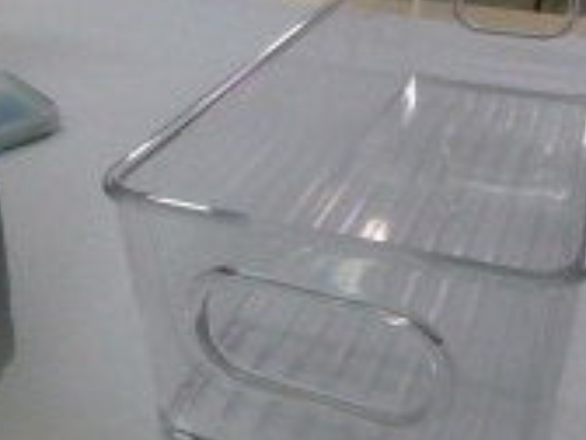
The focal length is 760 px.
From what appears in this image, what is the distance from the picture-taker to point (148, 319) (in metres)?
0.178

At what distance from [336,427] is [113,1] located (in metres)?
0.411

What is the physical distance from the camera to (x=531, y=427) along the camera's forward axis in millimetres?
147

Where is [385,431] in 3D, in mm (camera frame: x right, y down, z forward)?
(20, 45, 167)

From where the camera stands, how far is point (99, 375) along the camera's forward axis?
0.719ft

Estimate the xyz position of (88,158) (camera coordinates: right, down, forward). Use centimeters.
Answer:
(-8.8, -2.7, 32.7)

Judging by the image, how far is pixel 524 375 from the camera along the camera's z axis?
0.141 metres

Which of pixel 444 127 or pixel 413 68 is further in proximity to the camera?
pixel 413 68

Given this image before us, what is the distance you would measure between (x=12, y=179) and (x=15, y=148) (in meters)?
0.031

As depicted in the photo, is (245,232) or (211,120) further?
(211,120)

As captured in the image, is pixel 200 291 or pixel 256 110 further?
pixel 256 110

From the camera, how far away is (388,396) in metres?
0.163

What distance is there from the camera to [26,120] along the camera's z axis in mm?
343

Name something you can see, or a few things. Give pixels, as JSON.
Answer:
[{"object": "clear bin", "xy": [395, 221]}]

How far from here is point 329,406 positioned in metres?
0.167

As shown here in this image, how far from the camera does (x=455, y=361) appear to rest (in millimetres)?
145

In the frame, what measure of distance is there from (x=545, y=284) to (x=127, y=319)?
147 mm

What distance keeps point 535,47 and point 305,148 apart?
0.155 meters
